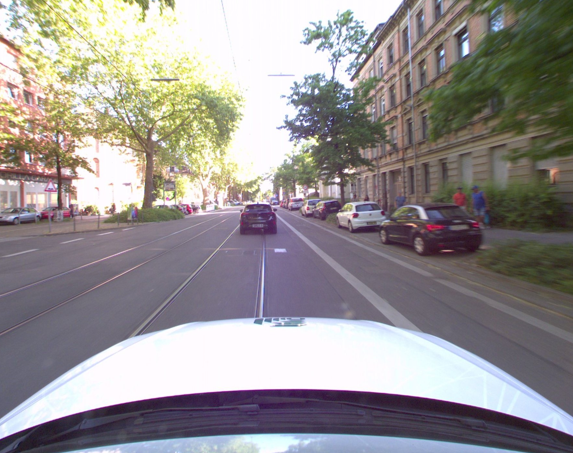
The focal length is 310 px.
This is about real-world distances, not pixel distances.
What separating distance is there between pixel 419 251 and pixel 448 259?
864mm

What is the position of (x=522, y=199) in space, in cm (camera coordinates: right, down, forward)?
(862, -103, 1176)

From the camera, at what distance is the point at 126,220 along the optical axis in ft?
79.5

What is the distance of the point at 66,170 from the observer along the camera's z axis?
3308cm

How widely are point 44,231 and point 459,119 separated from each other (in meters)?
22.0

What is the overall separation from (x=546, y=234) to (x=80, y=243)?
670 inches

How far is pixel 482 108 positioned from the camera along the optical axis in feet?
23.1

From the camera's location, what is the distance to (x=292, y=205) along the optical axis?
144 feet

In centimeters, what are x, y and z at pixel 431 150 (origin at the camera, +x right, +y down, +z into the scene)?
(916, -477, 1984)

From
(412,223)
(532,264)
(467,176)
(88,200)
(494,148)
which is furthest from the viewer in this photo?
(88,200)

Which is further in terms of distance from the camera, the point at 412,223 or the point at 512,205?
the point at 512,205

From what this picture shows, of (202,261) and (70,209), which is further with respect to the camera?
(70,209)

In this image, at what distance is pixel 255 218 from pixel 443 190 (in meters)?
10.0

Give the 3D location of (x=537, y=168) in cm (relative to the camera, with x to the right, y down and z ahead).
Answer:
(1013, -233, 1288)

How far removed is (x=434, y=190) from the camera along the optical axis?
20183mm

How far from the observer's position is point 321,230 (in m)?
16.5

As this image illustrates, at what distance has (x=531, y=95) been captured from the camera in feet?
16.0

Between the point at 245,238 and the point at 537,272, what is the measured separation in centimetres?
913

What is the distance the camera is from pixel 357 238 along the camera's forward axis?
43.0 ft

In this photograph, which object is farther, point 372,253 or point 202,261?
point 372,253

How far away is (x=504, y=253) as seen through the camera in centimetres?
718

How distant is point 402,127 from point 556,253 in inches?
787

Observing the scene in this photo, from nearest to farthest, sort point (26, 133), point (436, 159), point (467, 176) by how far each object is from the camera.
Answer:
point (467, 176) < point (436, 159) < point (26, 133)
